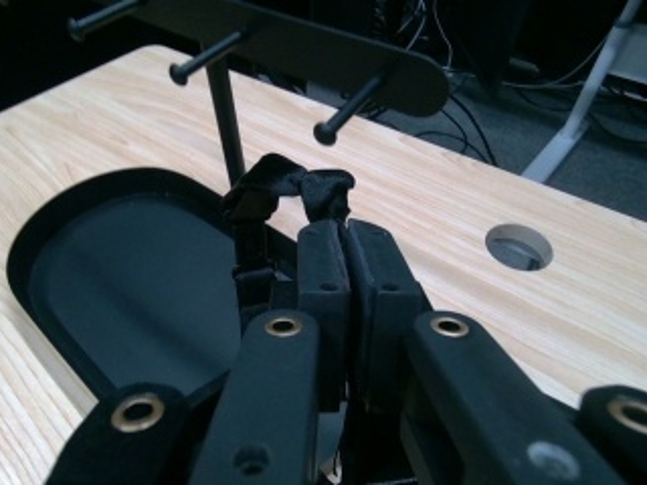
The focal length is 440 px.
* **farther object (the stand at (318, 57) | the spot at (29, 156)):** spot at (29, 156)
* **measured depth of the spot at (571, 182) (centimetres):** 137
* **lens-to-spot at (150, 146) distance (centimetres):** 44
